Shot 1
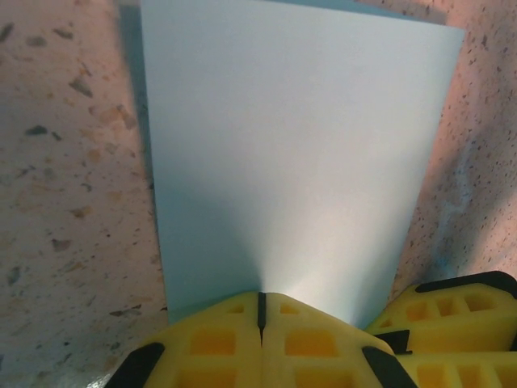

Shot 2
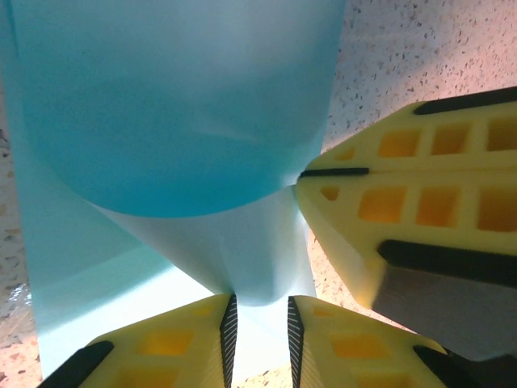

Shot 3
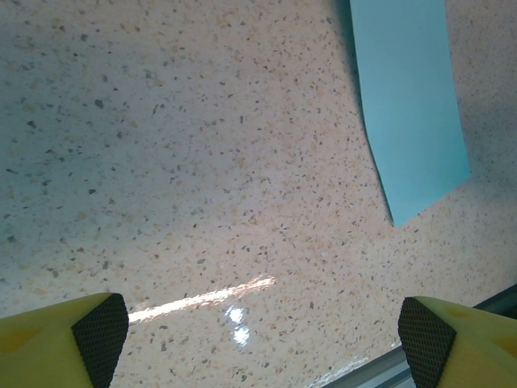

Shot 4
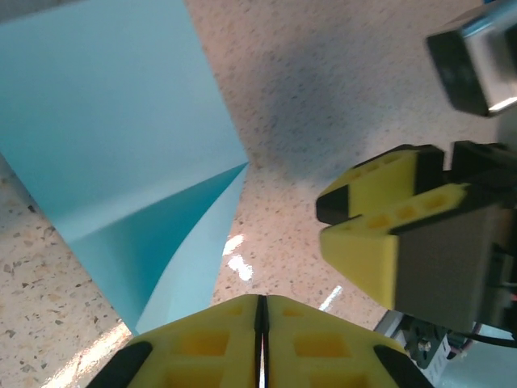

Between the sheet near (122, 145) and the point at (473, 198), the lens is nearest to the point at (473, 198).
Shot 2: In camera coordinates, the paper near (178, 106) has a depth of 8.6 cm.
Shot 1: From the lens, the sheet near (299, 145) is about 8.5 cm away.
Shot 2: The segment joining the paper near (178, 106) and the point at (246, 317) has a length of 9.2 cm.
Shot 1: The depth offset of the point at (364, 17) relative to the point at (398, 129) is -2.4 cm.
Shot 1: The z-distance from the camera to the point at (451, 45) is 10.6 cm.
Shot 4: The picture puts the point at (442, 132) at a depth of 36.1 cm.
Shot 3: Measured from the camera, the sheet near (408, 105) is 25.6 cm away.
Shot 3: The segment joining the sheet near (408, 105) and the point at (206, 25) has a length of 17.7 cm.
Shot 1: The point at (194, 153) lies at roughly 7.0 cm from the camera.
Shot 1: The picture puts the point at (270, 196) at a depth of 8.5 cm.
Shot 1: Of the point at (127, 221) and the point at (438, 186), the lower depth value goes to the point at (127, 221).
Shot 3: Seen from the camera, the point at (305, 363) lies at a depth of 21.5 cm.
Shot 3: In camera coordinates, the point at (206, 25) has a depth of 16.6 cm.
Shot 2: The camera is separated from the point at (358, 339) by 7.0 cm.
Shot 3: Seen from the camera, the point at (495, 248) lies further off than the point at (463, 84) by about 5.4 cm.
